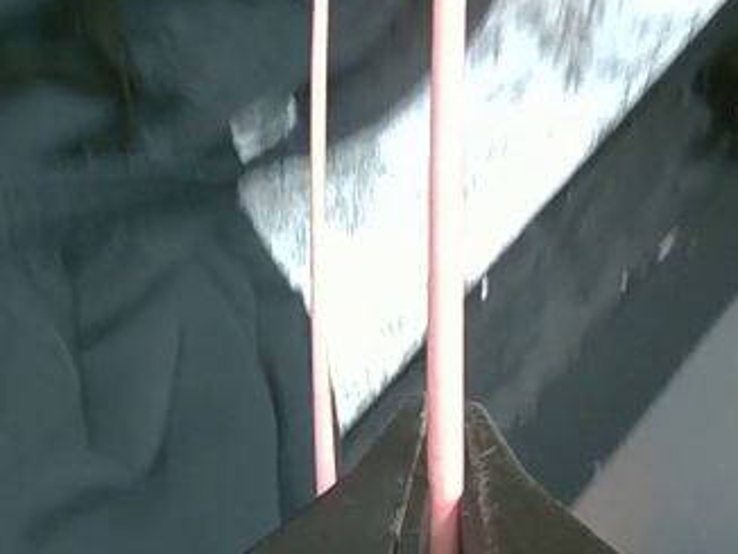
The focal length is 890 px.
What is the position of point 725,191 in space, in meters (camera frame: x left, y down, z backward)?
(-0.204, -0.049, -0.492)

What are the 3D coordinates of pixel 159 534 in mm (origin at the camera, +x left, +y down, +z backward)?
(80, 99, -346)

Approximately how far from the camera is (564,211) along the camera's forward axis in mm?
462

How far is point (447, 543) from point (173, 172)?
0.272 metres

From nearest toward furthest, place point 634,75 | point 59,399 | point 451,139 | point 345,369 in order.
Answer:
point 451,139
point 59,399
point 345,369
point 634,75

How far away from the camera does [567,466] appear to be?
1.496 feet

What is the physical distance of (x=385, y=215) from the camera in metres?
0.433

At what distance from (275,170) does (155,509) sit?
15.7 centimetres

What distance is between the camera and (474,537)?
0.088m

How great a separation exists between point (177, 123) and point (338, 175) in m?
0.091

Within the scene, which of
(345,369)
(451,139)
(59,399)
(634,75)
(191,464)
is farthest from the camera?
(634,75)

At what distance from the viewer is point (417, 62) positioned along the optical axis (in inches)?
16.23

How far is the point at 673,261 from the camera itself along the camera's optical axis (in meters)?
0.481

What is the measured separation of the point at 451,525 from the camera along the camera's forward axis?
0.103 metres

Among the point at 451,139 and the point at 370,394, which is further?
the point at 370,394

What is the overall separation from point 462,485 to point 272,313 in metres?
0.276

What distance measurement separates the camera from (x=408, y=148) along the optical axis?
437mm

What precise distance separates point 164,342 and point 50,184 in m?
0.071

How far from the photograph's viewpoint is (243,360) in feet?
1.183

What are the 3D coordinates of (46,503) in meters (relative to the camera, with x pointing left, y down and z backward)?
(0.108, 0.077, -0.307)

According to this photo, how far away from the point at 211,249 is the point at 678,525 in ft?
0.972

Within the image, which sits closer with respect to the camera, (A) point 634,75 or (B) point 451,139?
(B) point 451,139

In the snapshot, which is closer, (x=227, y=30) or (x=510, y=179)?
(x=227, y=30)
